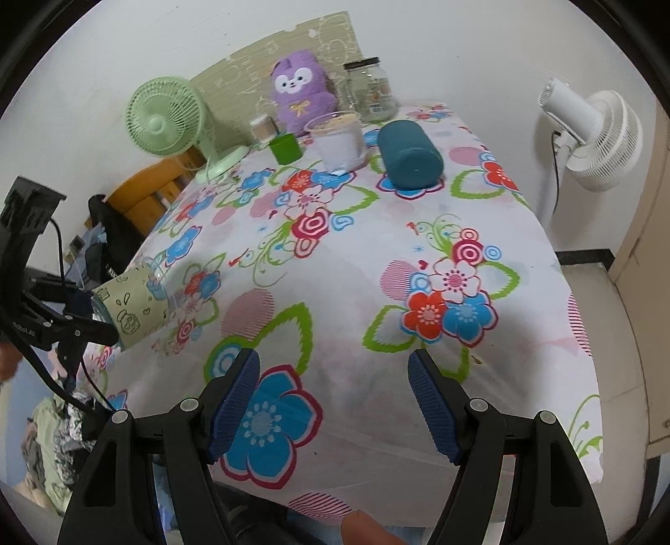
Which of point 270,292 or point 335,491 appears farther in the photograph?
point 270,292

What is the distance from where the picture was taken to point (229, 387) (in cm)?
8.4

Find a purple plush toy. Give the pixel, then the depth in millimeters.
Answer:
(299,94), 446 millimeters

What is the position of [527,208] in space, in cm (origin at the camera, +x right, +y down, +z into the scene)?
(19.6, -7.8, 19.7)

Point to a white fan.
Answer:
(594,134)

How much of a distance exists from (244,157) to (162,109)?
0.261 meters

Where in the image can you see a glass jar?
(370,90)

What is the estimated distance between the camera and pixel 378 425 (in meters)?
0.137

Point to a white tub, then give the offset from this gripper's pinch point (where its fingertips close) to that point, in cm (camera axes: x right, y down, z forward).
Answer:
[339, 140], offset (0.6, -22.0, 15.9)

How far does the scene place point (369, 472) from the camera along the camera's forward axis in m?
0.120

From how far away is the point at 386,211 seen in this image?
0.833 ft

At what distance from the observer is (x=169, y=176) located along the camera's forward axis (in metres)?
0.698

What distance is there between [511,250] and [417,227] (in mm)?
89

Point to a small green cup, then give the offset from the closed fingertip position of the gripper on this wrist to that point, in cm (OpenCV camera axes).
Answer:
(285, 149), offset (-8.6, -28.1, 27.9)

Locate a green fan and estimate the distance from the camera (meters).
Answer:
(167, 113), 0.377 meters

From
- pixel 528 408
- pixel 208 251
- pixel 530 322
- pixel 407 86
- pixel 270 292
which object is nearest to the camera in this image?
pixel 528 408

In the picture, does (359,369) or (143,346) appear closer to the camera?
(359,369)

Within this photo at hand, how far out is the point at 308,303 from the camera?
0.214 m

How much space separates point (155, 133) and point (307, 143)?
1.188ft

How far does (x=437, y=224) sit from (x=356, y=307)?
0.111 meters

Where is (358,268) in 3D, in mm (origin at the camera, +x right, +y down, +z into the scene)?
(21, -15, 219)

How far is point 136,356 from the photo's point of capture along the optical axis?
0.249 meters

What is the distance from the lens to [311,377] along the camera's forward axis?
0.561 ft
